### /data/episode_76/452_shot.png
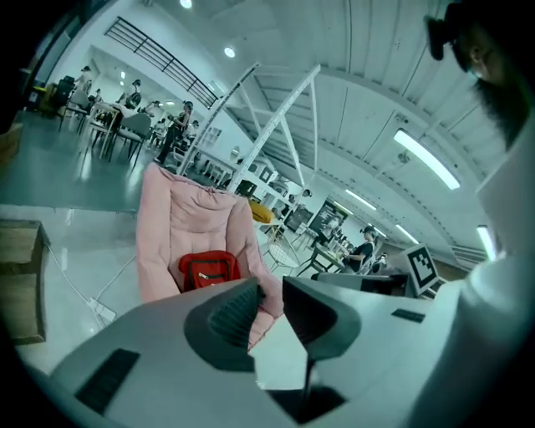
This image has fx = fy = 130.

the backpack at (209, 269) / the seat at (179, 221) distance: 0.24m
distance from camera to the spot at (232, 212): 0.74m
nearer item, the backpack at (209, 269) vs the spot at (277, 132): the backpack at (209, 269)
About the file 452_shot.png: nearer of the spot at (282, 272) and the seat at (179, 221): the seat at (179, 221)
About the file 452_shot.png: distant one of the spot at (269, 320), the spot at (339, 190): the spot at (339, 190)
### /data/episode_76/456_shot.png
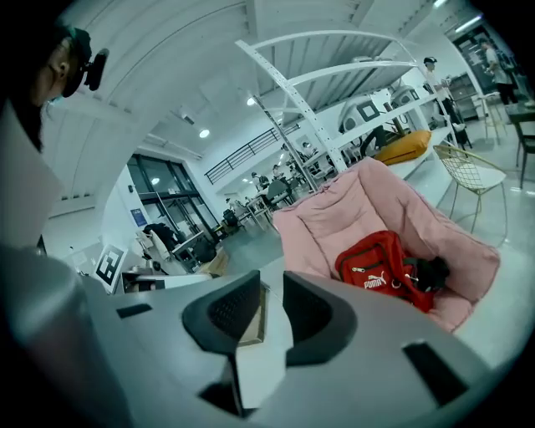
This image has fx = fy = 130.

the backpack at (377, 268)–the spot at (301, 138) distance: 6.40m
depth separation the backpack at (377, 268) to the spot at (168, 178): 3.80m
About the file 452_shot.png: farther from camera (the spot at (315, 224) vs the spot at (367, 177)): the spot at (315, 224)
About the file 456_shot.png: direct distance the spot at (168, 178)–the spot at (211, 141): 2.87m
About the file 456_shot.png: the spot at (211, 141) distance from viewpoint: 5.57m
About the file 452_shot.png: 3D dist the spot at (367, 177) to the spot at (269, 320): 3.87m
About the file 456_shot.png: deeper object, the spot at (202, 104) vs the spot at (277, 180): the spot at (202, 104)
